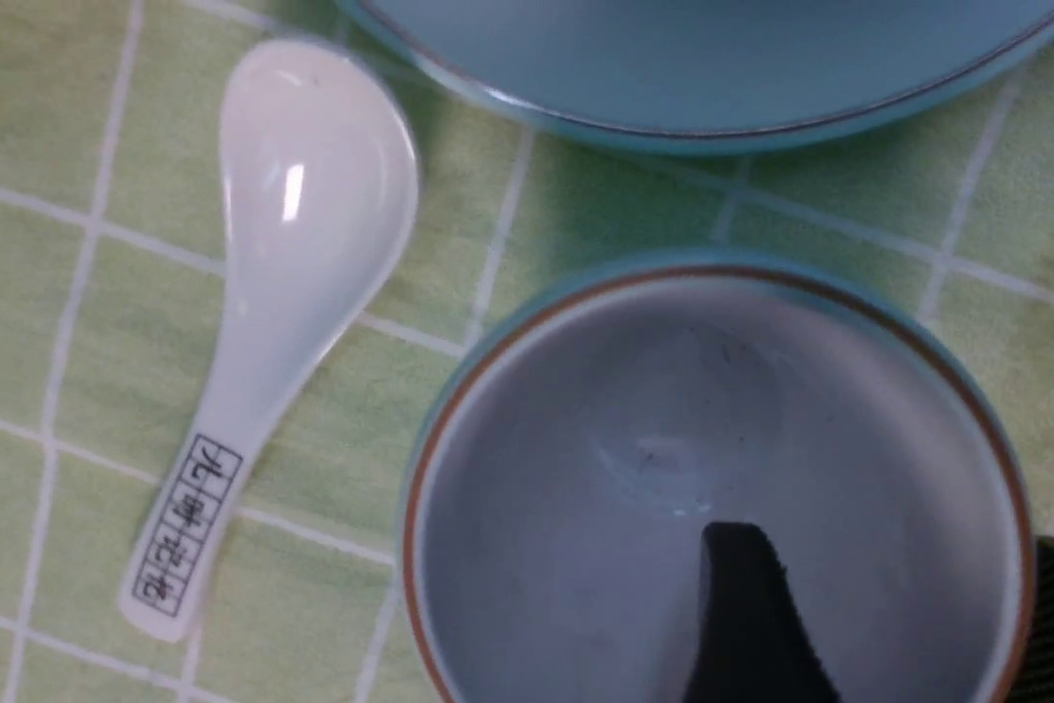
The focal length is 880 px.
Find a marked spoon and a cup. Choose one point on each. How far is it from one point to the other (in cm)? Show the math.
Marked spoon: pixel (274, 294), depth ≈ 16.7 cm
Cup: pixel (636, 430), depth ≈ 15.1 cm
Gap across the image ≈ 7.1 cm
Depth gap = 16.7 - 15.1 = 1.6 cm
Distance = sqrt(gap across the image^2 + depth gap^2) = sqrt(7.1^2 + 1.6^2) = 7.3 cm
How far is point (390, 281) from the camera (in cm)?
17.2
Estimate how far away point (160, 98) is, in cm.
16.9
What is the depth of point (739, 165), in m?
0.160
